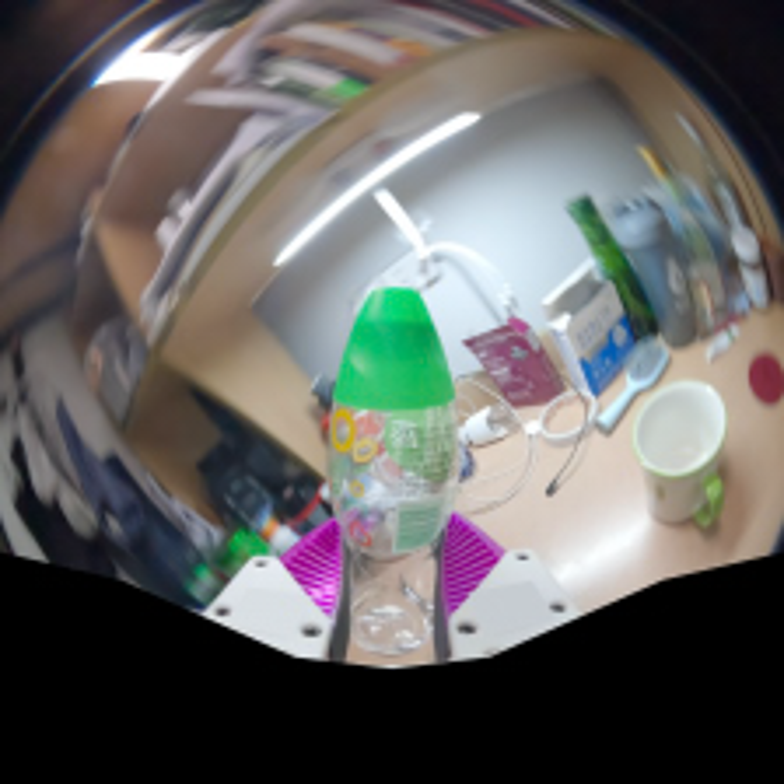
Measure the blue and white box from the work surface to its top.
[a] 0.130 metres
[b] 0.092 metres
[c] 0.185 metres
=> a
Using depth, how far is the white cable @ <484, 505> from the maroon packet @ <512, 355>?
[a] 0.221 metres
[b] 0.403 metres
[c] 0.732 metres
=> a
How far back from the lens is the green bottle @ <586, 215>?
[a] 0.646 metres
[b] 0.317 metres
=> b
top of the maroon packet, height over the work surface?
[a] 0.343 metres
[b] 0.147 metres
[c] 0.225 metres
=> b
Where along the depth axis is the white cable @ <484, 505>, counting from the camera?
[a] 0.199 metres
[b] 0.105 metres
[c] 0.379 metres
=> c
